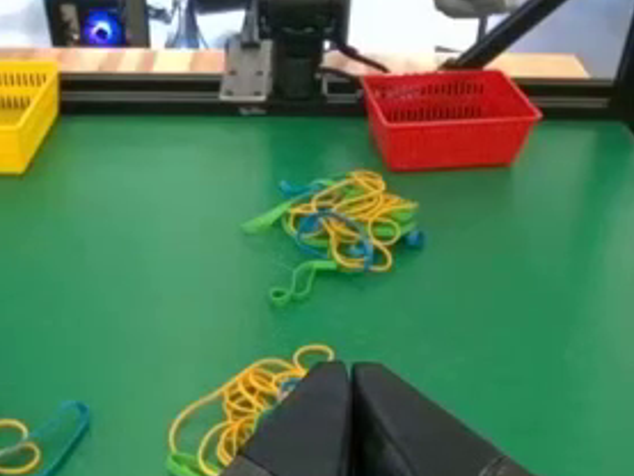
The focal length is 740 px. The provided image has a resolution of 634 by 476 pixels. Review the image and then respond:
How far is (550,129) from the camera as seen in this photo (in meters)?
0.799

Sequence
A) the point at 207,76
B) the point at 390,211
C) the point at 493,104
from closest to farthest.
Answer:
1. the point at 390,211
2. the point at 493,104
3. the point at 207,76

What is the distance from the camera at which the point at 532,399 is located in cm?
49.2

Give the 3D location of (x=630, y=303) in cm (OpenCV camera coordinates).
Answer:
(23.8, 5.0, 57.5)

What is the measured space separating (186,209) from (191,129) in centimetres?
14.6

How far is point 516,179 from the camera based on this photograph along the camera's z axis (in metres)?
0.715

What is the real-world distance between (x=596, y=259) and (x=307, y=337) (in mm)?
255

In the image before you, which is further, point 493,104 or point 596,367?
point 493,104

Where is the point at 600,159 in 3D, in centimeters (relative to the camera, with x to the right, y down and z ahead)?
(27.9, -7.7, 74.8)

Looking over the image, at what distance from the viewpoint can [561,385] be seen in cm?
50.3

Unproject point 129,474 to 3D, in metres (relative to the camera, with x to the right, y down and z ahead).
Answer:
(-0.112, 0.141, 0.428)

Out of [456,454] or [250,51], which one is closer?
[456,454]

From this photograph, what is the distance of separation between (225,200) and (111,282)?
143mm

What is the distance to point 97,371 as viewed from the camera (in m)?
0.494

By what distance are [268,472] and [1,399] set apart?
45.8cm

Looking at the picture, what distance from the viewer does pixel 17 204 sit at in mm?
649

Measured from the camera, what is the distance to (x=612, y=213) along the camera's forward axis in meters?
0.673

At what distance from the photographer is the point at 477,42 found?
0.828m

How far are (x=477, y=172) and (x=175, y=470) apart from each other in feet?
1.396

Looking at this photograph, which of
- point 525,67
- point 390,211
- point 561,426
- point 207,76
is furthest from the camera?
point 525,67

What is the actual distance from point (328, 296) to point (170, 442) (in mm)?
177

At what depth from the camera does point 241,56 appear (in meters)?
0.844

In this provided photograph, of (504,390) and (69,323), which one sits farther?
(69,323)
